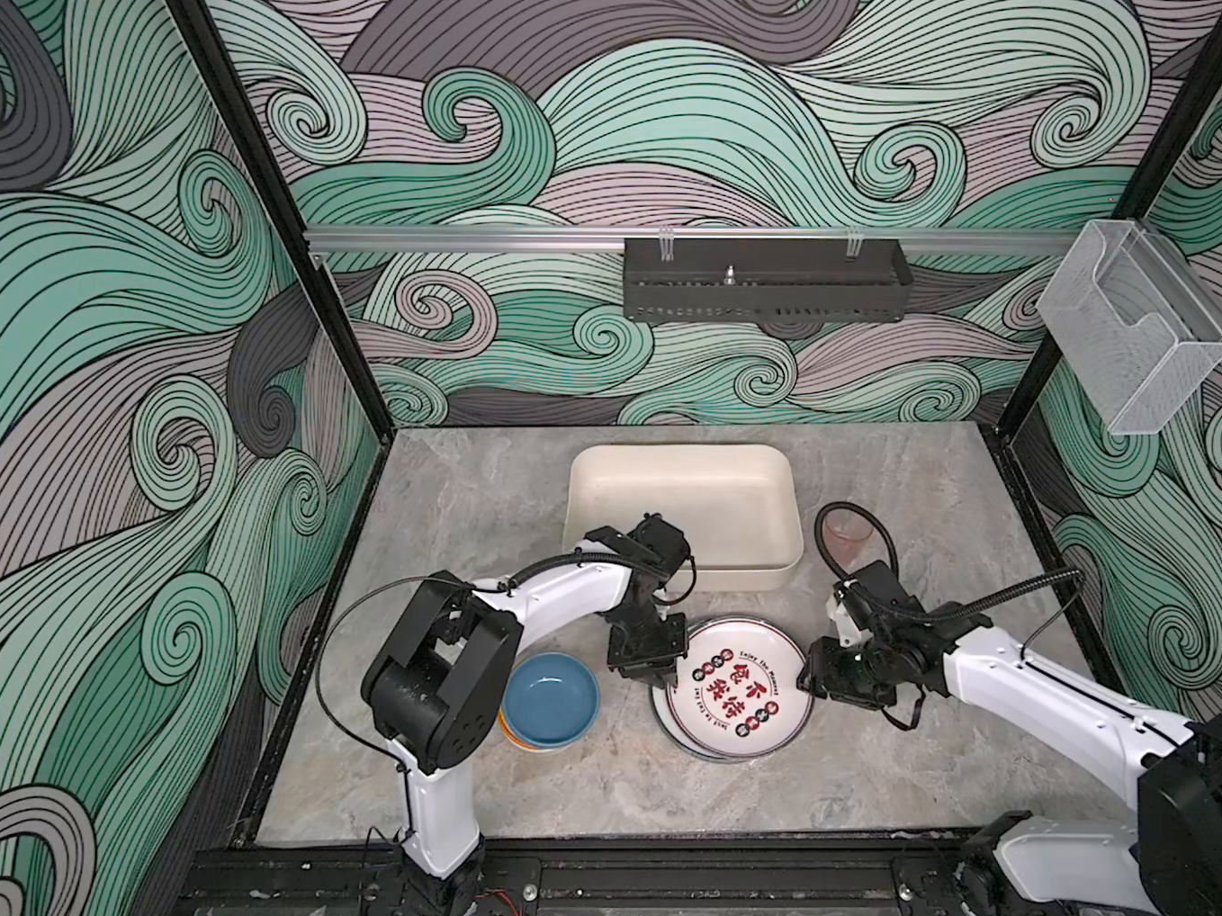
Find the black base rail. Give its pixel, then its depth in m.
(241, 882), 0.762 m
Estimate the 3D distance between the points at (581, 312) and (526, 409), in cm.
23.6
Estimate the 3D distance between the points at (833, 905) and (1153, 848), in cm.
40.8
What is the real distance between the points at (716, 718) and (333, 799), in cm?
49.2
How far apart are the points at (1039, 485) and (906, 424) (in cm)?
25.9
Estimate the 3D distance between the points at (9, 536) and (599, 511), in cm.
71.9
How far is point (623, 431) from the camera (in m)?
1.254
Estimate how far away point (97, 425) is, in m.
0.651
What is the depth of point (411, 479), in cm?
117.0
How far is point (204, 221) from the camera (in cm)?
80.5
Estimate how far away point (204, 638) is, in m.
0.801
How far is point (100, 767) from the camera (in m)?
0.652
